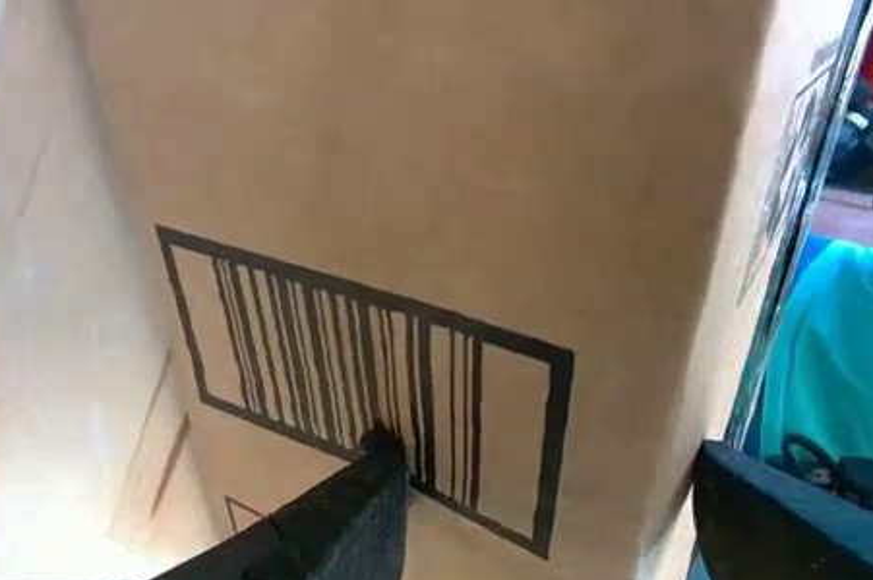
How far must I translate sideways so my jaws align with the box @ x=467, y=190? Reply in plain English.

1.1 centimeters to the left to line up with the box @ x=467, y=190.

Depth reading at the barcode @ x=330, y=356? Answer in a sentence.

I'd say 10.0 centimeters.

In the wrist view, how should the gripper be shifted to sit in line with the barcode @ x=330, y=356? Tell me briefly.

3.3 centimeters to the left and 2.1 centimeters up, roughly.

